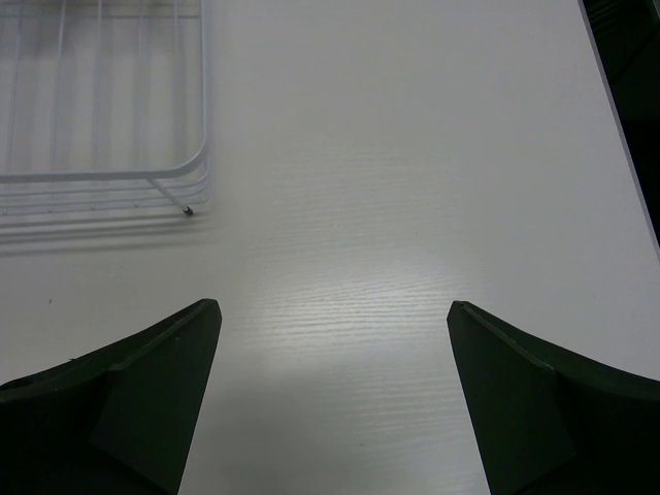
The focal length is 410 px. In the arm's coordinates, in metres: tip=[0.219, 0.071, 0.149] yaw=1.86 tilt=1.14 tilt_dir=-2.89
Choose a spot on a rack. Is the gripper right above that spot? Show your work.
Rack: at (104, 76)
Spot straight below the gripper: (317, 342)
Gap right in the picture ≈ -0.183 m
Gap up in the picture ≈ 0.222 m
Picture right, in the arm's axes = (cos(yaw), sin(yaw)) = (cos(1.86), sin(1.86)) = (-0.285, 0.958)
Picture up, in the arm's axes = (-sin(yaw), cos(yaw)) = (-0.958, -0.285)
Move = gap right × picture right + gap up × picture up = -0.183 × (-0.285, 0.958) + 0.222 × (-0.958, -0.285) = (-0.161, -0.239) m
Goal = tip + move = (0.219, 0.071) + (-0.161, -0.239) = (0.058, -0.168) m
Length of the move = √((-0.161)² + (-0.239)²) = 0.288 m
Lined up (within 0.02 m)? 0.288 ≥ 0.02, so no
